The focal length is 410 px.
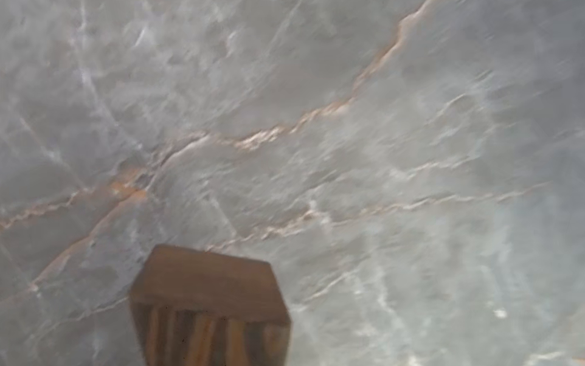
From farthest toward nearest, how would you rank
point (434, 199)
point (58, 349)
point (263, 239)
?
point (434, 199), point (263, 239), point (58, 349)

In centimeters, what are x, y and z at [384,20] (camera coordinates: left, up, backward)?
(-2.9, 5.1, -15.6)

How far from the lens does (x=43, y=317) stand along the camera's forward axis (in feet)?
0.317

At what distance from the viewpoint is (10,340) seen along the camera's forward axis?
0.092 metres

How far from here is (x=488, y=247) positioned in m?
0.163

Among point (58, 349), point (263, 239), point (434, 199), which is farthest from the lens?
point (434, 199)

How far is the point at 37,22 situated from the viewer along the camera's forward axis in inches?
4.20

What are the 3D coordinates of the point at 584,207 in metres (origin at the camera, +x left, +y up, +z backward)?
(-0.109, -0.011, -0.185)

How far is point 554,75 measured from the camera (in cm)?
18.6

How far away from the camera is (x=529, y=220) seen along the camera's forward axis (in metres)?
0.172

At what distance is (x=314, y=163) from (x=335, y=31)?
43mm

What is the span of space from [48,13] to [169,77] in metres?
0.037

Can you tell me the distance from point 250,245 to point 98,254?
0.045 metres

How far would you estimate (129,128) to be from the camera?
0.114 metres

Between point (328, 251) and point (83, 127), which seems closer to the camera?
point (83, 127)

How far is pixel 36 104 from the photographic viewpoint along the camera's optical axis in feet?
0.340

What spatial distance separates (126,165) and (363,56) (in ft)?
0.284

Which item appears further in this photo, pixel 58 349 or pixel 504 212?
pixel 504 212

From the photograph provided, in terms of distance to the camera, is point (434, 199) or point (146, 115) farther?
point (434, 199)

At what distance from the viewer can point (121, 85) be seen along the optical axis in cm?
11.4

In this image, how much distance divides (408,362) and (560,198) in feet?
0.285

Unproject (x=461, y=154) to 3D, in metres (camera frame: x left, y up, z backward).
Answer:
(-0.057, 0.008, -0.163)

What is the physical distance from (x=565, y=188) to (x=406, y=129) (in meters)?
0.072
